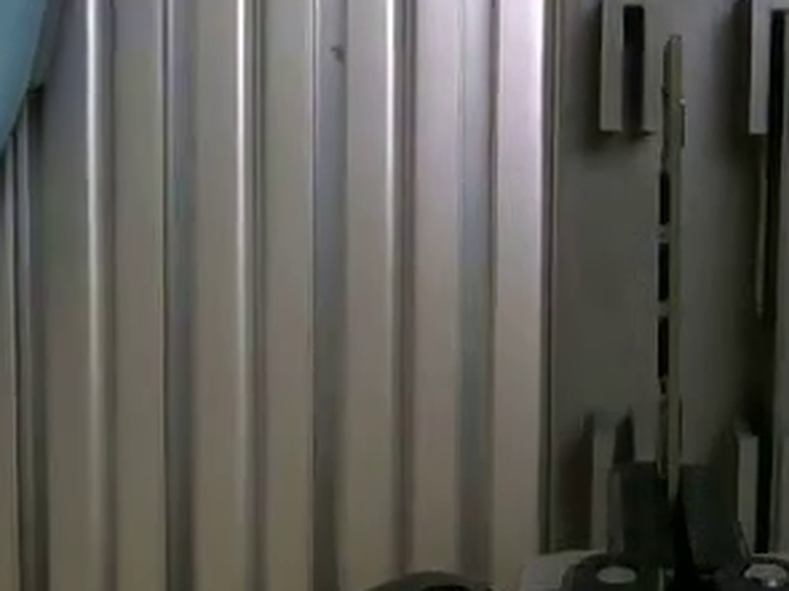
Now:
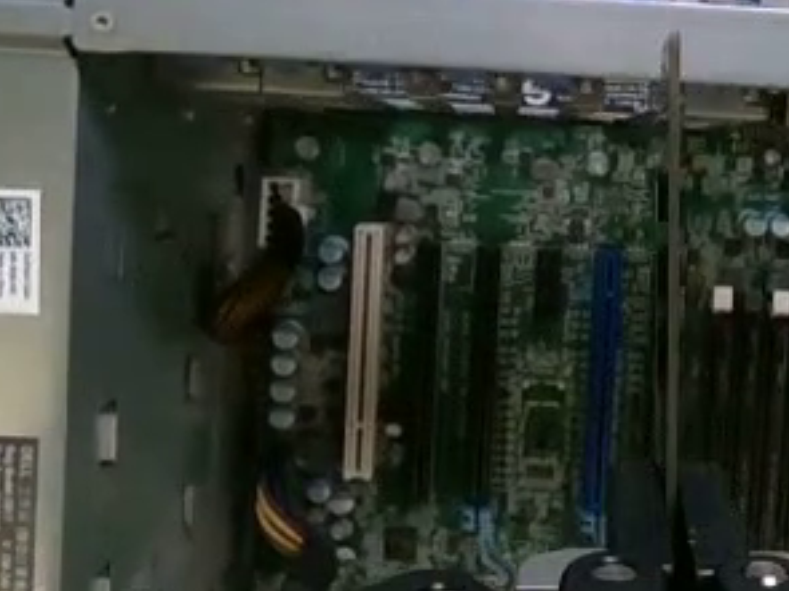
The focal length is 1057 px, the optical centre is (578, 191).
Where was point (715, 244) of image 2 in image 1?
out of view
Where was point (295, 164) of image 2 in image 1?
out of view
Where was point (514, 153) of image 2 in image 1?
out of view
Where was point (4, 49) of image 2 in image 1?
out of view
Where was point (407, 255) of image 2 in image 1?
out of view
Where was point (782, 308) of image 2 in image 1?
out of view
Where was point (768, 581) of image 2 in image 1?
on the gripper
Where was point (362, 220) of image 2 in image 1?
out of view
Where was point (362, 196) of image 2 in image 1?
out of view
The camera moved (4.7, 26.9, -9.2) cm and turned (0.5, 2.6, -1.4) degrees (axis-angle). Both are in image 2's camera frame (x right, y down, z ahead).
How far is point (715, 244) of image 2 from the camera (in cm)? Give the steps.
Same point in image 1: out of view, so can't triangulate
Depth by eye ≈ 37.3 cm
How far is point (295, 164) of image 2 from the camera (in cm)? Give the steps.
Same point in image 1: out of view, so can't triangulate
Depth by eye ≈ 36.5 cm
